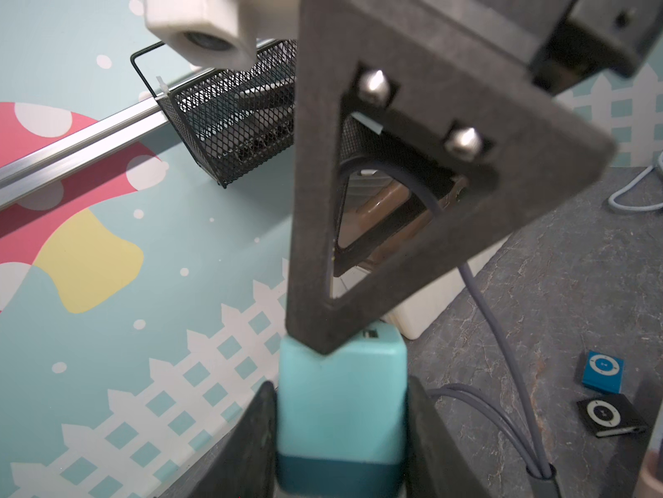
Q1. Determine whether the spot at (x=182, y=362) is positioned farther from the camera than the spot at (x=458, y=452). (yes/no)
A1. yes

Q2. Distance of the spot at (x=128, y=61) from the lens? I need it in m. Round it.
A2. 0.35 metres

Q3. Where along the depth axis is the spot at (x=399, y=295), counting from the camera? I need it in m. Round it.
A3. 0.07 metres

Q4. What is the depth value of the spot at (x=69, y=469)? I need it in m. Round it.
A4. 0.40 metres

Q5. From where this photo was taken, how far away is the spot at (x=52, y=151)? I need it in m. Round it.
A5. 0.30 metres

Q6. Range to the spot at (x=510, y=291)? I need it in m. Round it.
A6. 0.42 metres

